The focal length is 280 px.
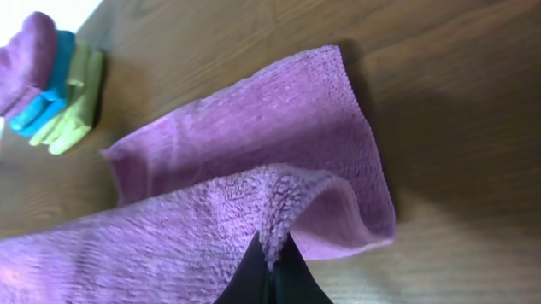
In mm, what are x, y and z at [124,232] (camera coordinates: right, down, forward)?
(-104, 57, 195)

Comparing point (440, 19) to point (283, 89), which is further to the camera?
point (283, 89)

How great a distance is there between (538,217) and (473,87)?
0.064m

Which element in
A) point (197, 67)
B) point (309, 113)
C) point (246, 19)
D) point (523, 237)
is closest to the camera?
point (523, 237)

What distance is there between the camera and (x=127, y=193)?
0.301m

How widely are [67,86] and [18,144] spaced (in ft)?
1.424

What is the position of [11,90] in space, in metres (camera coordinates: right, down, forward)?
(-0.333, -0.079, 0.350)

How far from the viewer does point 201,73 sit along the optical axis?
271 millimetres

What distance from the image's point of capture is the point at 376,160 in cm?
15.9

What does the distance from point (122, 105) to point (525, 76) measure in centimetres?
39.0

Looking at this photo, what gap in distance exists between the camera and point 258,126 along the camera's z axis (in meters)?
0.209

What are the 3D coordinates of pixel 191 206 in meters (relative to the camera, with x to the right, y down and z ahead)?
(-0.045, 0.031, 0.158)

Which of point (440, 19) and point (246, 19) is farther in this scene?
point (246, 19)

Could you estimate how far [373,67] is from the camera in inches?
6.70

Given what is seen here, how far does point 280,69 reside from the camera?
20.0 centimetres

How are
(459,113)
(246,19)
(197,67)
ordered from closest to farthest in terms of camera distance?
(459,113)
(246,19)
(197,67)

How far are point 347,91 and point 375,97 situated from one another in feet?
0.056

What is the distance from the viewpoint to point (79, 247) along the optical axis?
0.211 m

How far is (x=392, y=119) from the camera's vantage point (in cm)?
15.8

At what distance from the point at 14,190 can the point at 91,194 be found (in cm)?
40.9

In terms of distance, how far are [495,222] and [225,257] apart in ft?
0.427

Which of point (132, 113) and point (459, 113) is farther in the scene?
point (132, 113)

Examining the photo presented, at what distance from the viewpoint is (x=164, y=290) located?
0.174m
